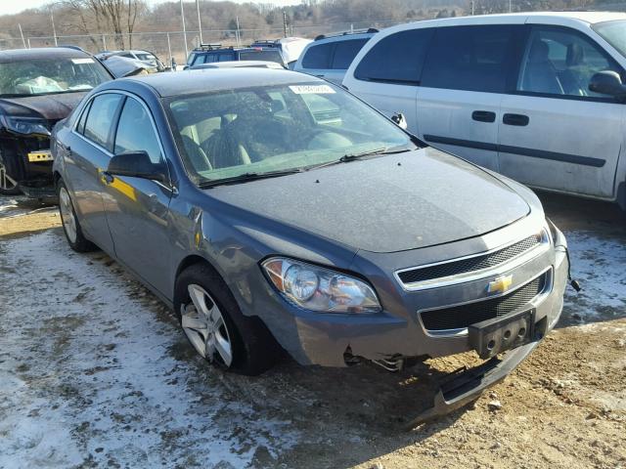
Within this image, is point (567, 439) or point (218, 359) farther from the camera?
point (218, 359)

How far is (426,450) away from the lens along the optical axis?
278 centimetres

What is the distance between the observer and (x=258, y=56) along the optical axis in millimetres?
14922

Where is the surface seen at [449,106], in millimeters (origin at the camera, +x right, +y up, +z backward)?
(1302, 1227, -6047)

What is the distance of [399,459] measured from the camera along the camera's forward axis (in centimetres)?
274

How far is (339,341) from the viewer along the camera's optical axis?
108 inches

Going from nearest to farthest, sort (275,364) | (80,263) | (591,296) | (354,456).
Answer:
(354,456) < (275,364) < (591,296) < (80,263)

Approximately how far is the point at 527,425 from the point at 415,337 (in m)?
0.75

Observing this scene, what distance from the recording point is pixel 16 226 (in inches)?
268

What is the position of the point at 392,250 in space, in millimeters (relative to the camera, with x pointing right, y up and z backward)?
(348, -71, -2770)

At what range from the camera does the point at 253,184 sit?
3461mm

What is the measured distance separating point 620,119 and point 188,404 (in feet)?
12.7

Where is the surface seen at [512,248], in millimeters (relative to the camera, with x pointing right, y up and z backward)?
(919, -66, -2928)

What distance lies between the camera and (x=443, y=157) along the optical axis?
13.1 feet

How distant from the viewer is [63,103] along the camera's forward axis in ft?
25.2

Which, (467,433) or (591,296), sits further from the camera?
(591,296)

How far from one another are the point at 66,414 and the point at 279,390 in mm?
1073

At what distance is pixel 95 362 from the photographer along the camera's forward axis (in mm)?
3686

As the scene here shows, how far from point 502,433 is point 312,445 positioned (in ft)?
2.83

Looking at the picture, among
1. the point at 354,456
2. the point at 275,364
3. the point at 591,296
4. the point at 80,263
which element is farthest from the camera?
the point at 80,263

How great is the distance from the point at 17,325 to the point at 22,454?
1563 mm

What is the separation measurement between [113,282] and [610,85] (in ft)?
13.5
